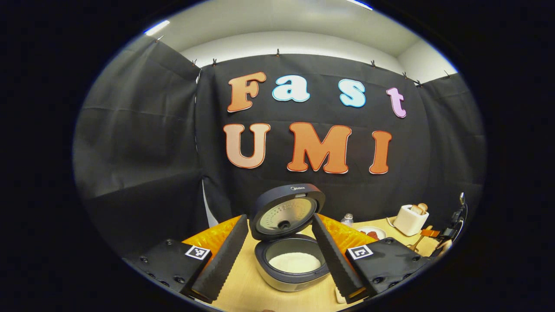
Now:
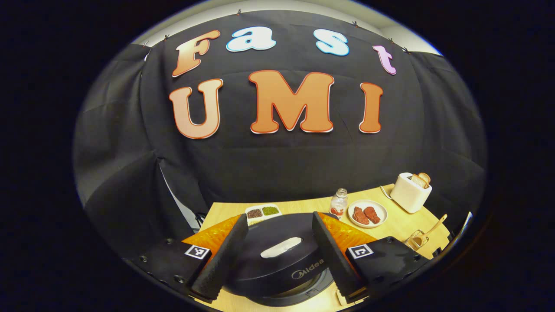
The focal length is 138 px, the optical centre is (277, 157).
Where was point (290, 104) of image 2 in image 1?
[317, 151]
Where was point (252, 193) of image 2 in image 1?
hidden
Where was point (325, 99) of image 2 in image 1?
[344, 147]
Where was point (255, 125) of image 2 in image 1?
[290, 165]
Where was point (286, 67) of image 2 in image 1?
[316, 120]
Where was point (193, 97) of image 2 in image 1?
[244, 134]
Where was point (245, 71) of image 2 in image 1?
[286, 121]
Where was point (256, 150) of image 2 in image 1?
[288, 182]
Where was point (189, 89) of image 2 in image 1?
[242, 127]
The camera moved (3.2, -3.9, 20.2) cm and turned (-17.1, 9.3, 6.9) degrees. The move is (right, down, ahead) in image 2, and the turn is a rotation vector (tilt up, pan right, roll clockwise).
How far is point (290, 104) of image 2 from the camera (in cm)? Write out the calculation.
In image 1: (317, 151)
Lens distortion: too large to triangulate
Depth: about 52.8 cm
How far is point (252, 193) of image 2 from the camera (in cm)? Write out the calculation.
In image 1: hidden, so can't triangulate
Depth: about 71.0 cm
